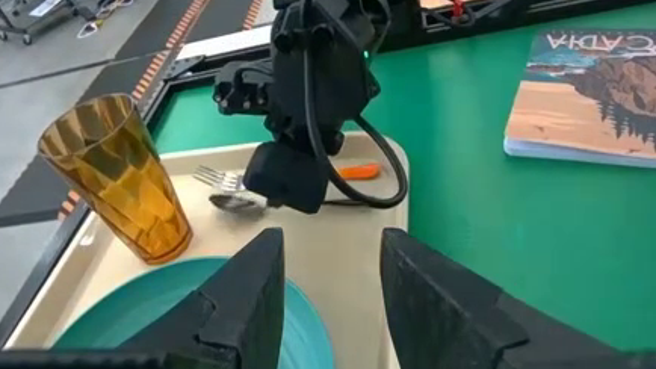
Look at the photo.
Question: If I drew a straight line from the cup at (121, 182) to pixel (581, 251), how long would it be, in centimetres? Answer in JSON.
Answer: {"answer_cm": 38.9}

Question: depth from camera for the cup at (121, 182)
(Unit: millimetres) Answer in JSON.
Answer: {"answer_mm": 428}

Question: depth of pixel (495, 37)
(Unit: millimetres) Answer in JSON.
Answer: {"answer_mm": 659}

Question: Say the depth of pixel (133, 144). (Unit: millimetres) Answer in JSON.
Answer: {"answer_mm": 424}

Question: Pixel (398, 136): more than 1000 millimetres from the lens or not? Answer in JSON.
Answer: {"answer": false}

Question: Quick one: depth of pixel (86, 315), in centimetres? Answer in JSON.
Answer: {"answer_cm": 42.9}

